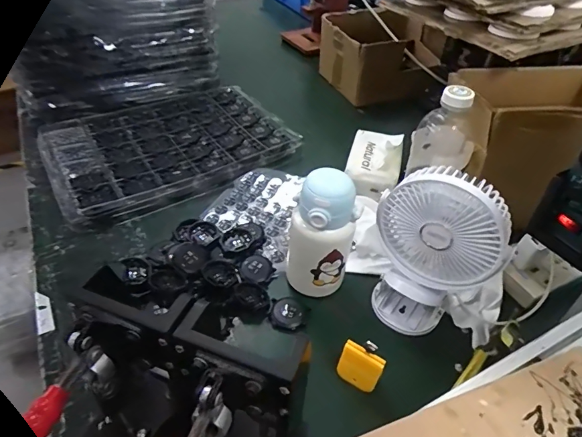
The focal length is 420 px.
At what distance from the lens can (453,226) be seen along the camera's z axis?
496 mm

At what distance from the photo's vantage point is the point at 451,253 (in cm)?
50.8

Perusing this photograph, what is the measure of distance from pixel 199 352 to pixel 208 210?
422 millimetres

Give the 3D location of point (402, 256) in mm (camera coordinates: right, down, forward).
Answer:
(149, 50, 552)

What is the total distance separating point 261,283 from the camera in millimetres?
605

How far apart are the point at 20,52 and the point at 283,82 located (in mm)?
754

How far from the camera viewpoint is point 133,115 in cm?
92.1

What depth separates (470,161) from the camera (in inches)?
23.82

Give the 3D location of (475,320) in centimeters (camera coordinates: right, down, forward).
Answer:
(24.8, 13.6, 55.6)

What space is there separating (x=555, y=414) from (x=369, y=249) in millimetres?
347

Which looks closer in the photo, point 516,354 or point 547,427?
point 547,427

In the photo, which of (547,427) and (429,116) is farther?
(429,116)

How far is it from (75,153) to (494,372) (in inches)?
31.43

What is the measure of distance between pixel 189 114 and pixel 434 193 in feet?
1.985

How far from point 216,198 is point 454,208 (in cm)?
40.1

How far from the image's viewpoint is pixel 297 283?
0.574m

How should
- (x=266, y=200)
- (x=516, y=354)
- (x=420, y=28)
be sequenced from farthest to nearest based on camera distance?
(x=420, y=28)
(x=266, y=200)
(x=516, y=354)

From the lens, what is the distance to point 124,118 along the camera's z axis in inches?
36.02

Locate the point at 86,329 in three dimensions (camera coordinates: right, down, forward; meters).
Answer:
(-0.143, 0.078, 0.291)

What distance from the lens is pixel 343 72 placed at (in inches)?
40.05

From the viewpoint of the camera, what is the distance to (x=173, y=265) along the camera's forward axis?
594 millimetres

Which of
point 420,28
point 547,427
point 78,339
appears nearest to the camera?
point 78,339
